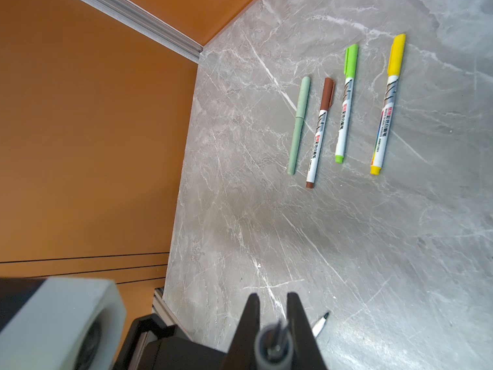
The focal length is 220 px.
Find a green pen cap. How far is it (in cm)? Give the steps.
Position in the image: (351, 51)
Opposite edges: (348, 77), (352, 45)
Span in the image = sqrt((352 - 348)^2 + (77 - 45)^2) = 32 px
Physical span ≈ 3.9 cm
Depth = focal length * physical span / span in the image = 220 * 3.9 / 32 = 26.8 cm
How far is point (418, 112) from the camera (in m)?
0.220
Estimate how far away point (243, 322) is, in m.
0.076
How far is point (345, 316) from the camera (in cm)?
24.2
